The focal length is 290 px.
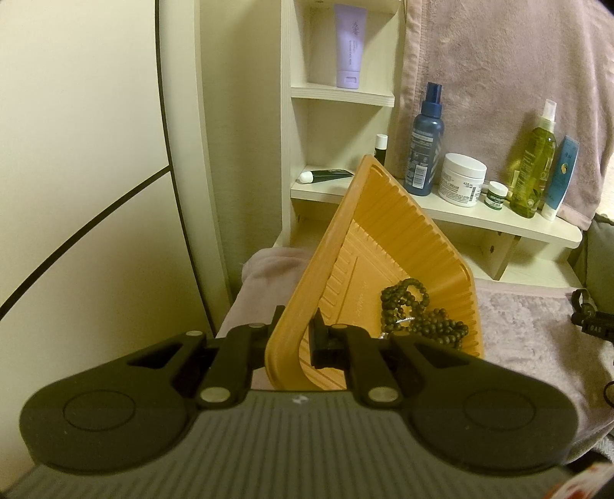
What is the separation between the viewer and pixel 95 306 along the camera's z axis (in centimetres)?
31.0

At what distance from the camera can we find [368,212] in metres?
0.31

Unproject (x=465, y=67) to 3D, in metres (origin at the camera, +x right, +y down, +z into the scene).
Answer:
(0.224, -0.242, 0.285)

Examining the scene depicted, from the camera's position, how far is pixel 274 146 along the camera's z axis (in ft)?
1.39

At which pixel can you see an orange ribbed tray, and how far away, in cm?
(388, 246), 32.7 cm

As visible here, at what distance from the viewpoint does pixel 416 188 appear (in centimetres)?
36.5

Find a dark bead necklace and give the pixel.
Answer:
(422, 311)

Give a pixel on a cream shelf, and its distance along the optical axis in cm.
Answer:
(480, 219), 33.9 cm

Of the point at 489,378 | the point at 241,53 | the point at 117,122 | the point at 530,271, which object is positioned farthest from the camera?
the point at 530,271

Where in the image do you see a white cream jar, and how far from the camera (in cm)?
(462, 179), 33.4 cm

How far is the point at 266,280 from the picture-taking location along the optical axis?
0.35 m

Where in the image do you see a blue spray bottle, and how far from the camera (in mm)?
[426, 138], 323 mm

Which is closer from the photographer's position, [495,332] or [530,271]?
[495,332]

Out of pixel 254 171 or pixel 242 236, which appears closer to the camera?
pixel 254 171

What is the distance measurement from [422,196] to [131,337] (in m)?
0.49

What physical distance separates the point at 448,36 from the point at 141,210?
0.50m

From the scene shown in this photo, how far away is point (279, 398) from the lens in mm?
61

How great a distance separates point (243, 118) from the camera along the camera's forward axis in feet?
1.32

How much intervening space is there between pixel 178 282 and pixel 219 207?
0.529ft

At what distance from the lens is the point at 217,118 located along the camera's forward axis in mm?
404

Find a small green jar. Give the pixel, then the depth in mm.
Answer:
(496, 196), 348 mm

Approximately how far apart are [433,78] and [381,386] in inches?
15.42

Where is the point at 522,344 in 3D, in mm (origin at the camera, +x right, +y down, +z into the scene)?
(311, 138, 295)
